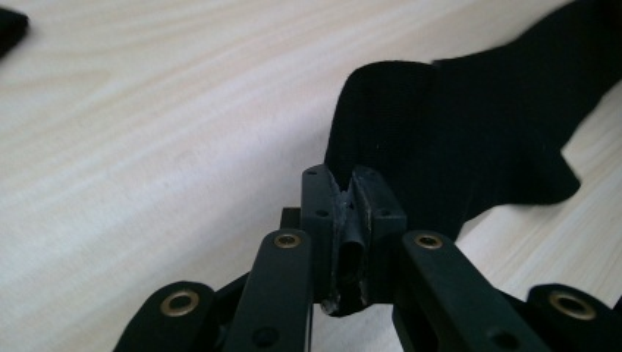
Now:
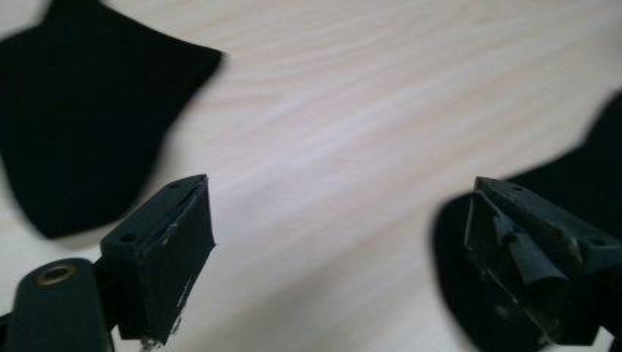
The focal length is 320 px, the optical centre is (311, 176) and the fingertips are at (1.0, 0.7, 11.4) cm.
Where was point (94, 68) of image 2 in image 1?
out of view
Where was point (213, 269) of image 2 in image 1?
out of view
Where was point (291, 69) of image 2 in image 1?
[130, 36]
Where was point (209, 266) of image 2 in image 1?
out of view
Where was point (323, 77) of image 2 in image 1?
[174, 44]
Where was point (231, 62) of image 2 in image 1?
[42, 28]
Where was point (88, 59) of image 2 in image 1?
out of view
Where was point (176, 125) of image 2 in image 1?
out of view
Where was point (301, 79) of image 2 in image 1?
[143, 49]
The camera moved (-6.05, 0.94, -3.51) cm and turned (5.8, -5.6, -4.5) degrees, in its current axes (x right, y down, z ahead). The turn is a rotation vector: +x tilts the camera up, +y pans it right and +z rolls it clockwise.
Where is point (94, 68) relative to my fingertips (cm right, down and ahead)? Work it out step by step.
Same point in image 1: out of view, so can't triangulate
Depth: about 19.8 cm
Right of the camera: about -13.6 cm
Down from the camera: about -6.8 cm
From the fingertips = (right, down, depth) - fingertips = (-13.6, -6.8, 19.8) - (1.0, 0.7, 11.4) = (-14.6, -7.5, 8.4) cm
Between the fingers? no
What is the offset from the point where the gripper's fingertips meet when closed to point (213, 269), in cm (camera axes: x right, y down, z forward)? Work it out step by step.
Same point in image 1: out of view, so can't triangulate
Depth: about 15.2 cm
Right of the camera = (x - centre x) * depth / focal length = (213 - 311) * 15.2 / 320 = -4.7 cm
Down from the camera = (y - centre y) * depth / focal length = (269 - 176) * 15.2 / 320 = 4.4 cm
From the fingertips = (right, down, depth) - fingertips = (-4.7, 4.4, 15.2) - (1.0, 0.7, 11.4) = (-5.7, 3.7, 3.8) cm
Between the fingers? no
